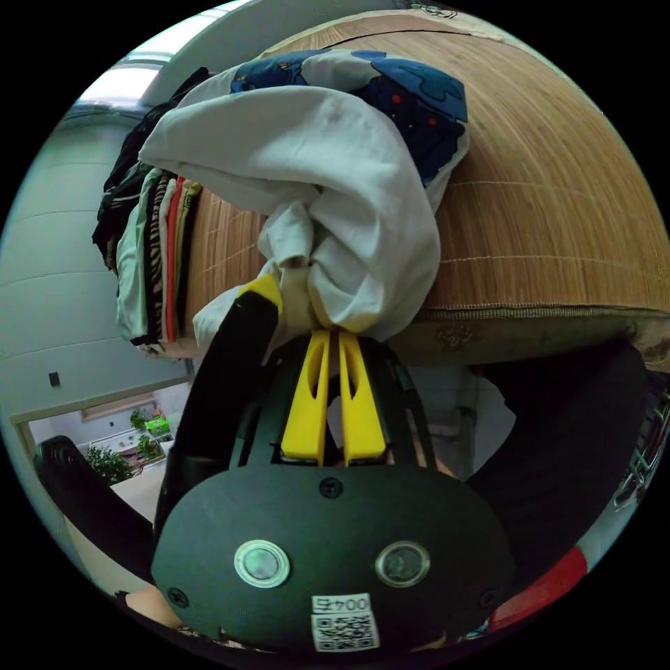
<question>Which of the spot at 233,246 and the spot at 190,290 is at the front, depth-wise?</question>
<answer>The spot at 233,246</answer>
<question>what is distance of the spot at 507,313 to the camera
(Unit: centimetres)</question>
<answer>About 11.2 cm</answer>
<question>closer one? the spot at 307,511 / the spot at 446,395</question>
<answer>The spot at 307,511</answer>
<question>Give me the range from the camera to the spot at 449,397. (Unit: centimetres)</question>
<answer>About 63.1 cm</answer>
